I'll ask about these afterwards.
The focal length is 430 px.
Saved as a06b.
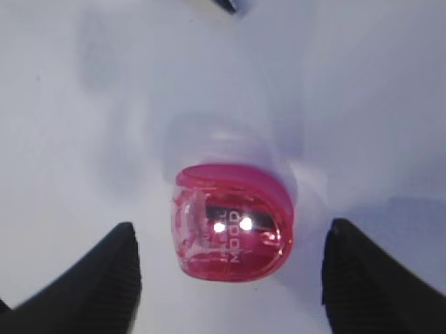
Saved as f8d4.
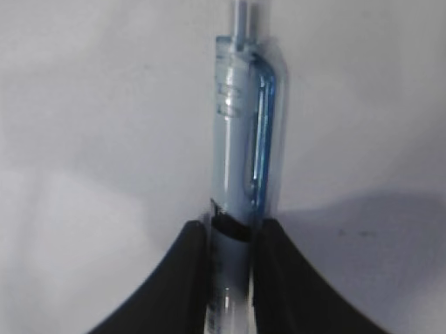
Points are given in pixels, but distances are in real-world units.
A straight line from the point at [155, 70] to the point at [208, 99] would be 1.6 centimetres long.
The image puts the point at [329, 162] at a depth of 11.4 centimetres.
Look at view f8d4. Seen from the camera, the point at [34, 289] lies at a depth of 13.5 centimetres.
